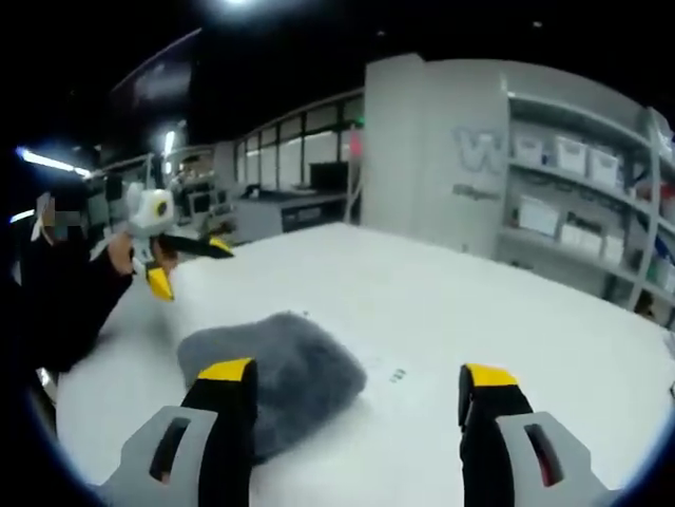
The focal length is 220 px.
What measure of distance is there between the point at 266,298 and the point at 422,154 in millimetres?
2309

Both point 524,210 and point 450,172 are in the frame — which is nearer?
point 524,210

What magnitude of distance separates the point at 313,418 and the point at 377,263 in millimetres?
490

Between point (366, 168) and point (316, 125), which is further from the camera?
point (316, 125)

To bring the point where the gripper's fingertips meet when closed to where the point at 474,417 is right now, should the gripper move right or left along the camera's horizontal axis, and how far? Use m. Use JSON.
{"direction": "right", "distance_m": 0.035}

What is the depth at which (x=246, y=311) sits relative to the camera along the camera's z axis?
0.39 metres

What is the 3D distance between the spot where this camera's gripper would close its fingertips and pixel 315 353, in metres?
0.10

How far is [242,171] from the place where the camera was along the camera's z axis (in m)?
5.21

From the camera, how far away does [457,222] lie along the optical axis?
2.20 meters

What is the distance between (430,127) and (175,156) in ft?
17.99

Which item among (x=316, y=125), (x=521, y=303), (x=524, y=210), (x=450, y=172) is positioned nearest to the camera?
(x=521, y=303)

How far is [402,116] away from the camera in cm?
208.8

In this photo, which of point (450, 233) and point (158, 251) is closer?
point (158, 251)

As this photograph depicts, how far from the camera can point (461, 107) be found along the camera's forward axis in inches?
68.20

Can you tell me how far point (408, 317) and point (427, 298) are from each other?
3.38 inches

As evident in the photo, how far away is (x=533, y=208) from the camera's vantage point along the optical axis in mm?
1361

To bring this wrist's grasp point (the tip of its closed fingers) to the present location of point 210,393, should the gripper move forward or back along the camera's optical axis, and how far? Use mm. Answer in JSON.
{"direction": "back", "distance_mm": 59}

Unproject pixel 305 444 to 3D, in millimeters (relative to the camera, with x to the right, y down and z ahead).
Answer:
(-47, 186, 173)

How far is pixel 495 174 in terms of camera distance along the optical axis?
1.78 m

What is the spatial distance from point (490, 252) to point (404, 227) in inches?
40.75

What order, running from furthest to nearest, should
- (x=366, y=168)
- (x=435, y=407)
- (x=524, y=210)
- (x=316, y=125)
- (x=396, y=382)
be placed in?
(x=316, y=125)
(x=366, y=168)
(x=524, y=210)
(x=396, y=382)
(x=435, y=407)

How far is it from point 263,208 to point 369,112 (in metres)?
1.70

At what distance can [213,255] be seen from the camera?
1.012ft

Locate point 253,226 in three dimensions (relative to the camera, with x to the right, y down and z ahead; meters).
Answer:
(-1.105, -0.423, 2.364)

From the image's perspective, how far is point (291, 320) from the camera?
271 millimetres

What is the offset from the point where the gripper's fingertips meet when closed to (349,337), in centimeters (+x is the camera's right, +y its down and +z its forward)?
(-1.3, 6.0, 21.2)

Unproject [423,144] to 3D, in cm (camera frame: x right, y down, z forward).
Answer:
(78.3, -128.7, 208.2)
